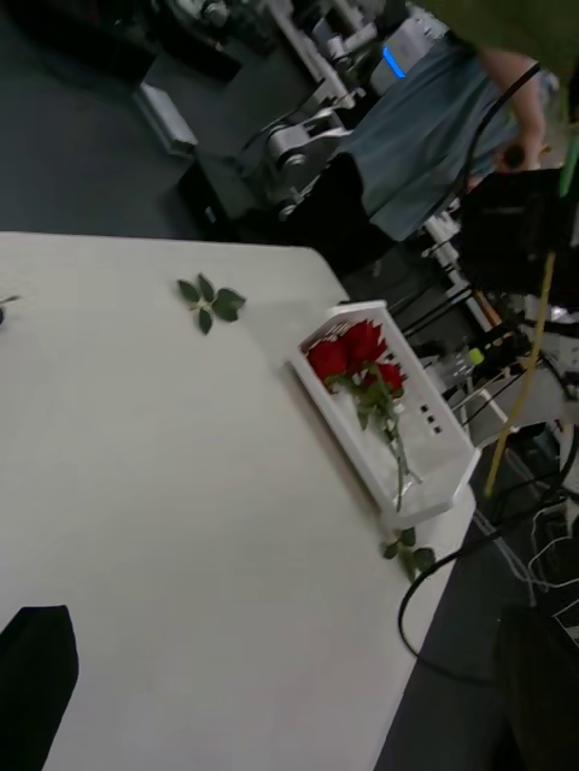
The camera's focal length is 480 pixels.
How wide do my fingers need to spread to hold the red flower at (326, 359)? (Unit: cm)
6.3 centimetres

Distance of the deep-red fabric rose at (361, 343) from the lens? (Unit: cm)
80.7 centimetres

How far into the scene is the red flower at (326, 359), counting from the camera? (Unit: cm)
78.4 centimetres

